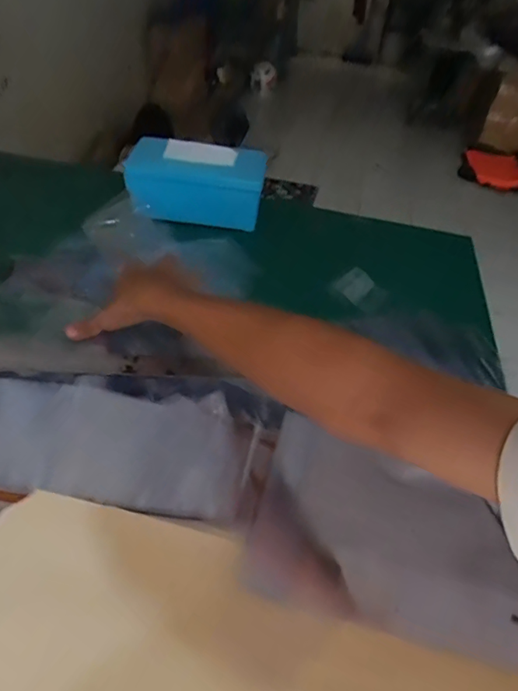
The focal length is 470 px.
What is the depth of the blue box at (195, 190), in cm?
78.5
